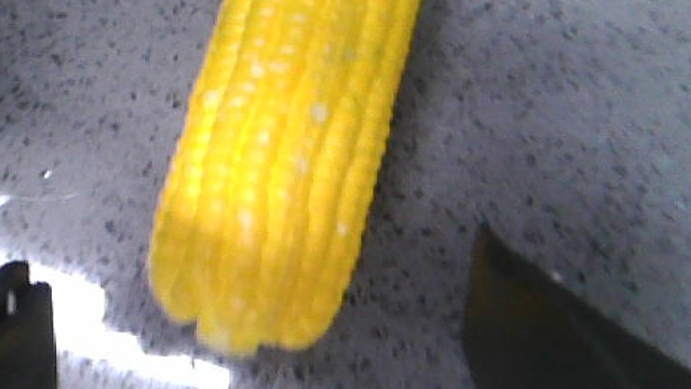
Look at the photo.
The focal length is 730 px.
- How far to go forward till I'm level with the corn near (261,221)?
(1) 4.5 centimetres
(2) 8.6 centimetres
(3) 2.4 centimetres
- 1
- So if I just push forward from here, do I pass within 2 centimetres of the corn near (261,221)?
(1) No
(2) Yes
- 2
